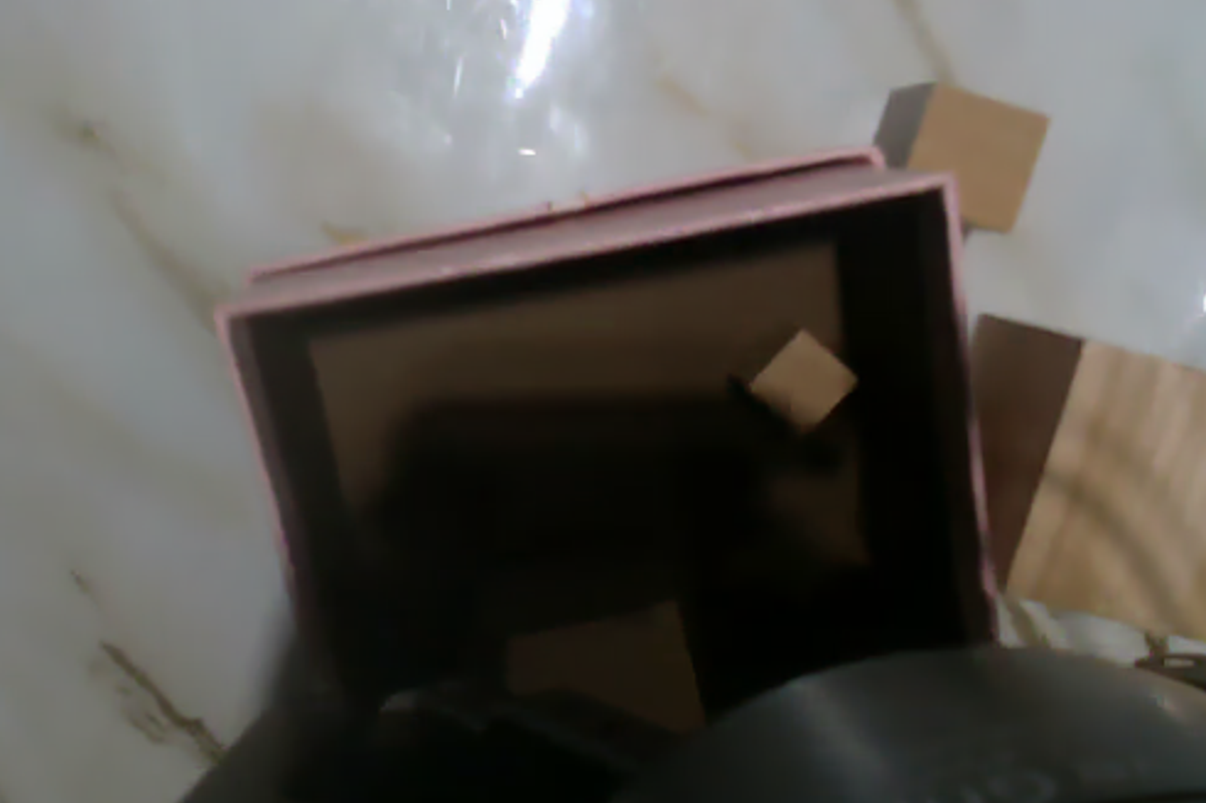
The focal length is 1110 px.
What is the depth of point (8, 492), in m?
0.30
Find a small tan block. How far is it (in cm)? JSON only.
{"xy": [804, 381], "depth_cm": 27.3}
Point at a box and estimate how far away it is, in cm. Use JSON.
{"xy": [536, 475], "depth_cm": 30.2}
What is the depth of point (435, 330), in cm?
29.5
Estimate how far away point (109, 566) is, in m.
0.31
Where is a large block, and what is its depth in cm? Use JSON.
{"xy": [1131, 440], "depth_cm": 24.8}
